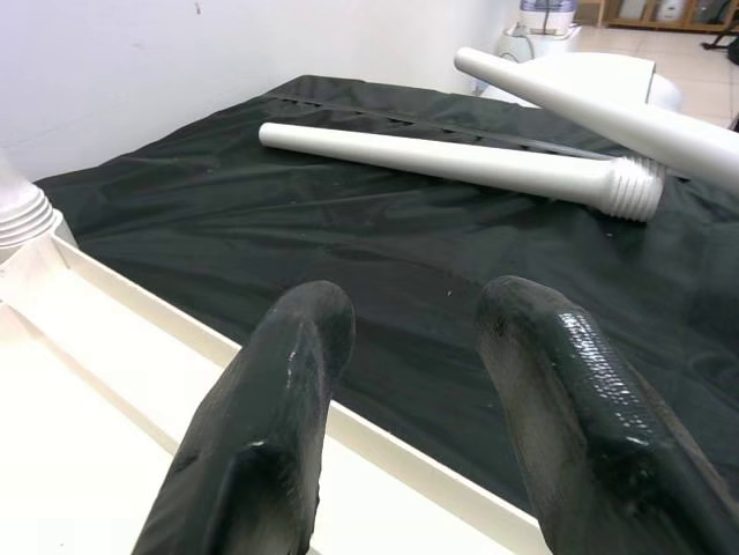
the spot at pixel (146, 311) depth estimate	33.2 centimetres
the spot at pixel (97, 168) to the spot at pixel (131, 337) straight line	32.3 centimetres
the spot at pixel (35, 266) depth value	36.0 centimetres
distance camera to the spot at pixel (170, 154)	60.8 centimetres
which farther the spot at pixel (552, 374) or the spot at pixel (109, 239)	the spot at pixel (109, 239)
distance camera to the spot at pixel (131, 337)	32.1 centimetres
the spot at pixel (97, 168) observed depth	54.6 centimetres
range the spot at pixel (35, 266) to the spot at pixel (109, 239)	10.2 centimetres
